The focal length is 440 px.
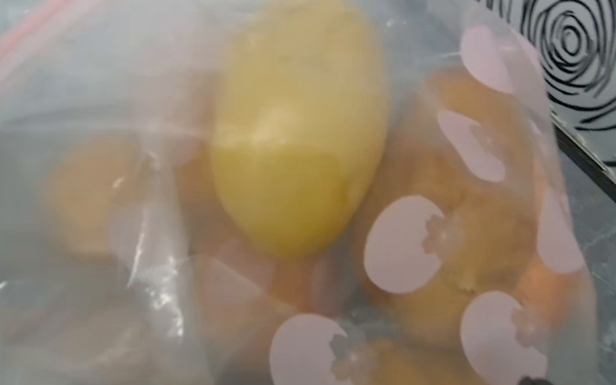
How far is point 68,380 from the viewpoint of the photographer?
12.8 cm

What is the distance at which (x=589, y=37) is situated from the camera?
1.012ft

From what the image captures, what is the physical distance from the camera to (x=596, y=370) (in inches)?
7.61

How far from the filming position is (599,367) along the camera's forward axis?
195 millimetres

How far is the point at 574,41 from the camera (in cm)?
32.2

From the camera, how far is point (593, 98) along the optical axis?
1.047 feet

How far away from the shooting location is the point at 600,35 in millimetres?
299

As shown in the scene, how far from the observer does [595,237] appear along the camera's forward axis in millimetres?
235
